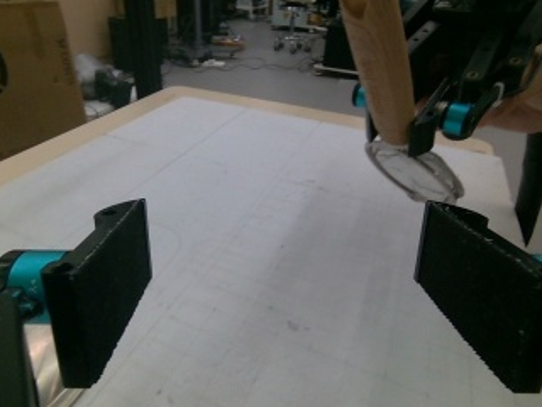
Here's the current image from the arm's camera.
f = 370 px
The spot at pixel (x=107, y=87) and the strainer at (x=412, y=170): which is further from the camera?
the spot at pixel (x=107, y=87)
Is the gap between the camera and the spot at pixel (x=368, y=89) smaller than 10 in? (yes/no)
yes
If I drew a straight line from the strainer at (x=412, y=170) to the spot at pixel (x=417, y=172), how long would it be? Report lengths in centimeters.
0.3 cm
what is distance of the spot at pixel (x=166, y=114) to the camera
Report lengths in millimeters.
569 mm
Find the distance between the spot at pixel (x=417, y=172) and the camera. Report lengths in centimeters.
22.5 cm
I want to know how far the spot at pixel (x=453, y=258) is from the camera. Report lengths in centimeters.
9.0 cm
